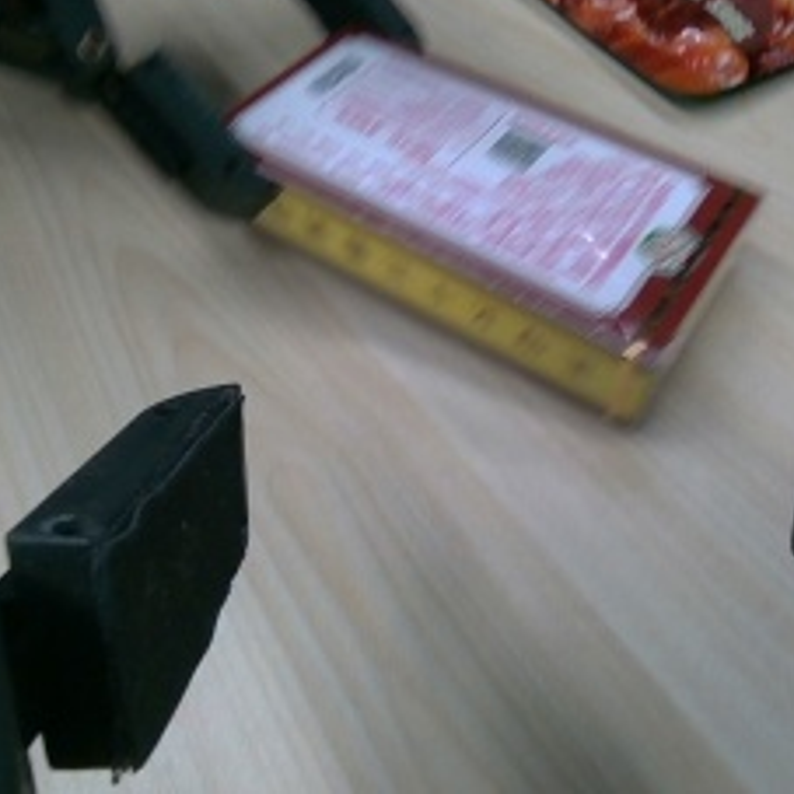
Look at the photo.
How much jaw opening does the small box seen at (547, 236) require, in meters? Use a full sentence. The small box seen at (547, 236) is approximately 0.058 meters in width.
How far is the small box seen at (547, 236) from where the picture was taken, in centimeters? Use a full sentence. The small box seen at (547, 236) lies at roughly 16.3 centimeters from the camera.
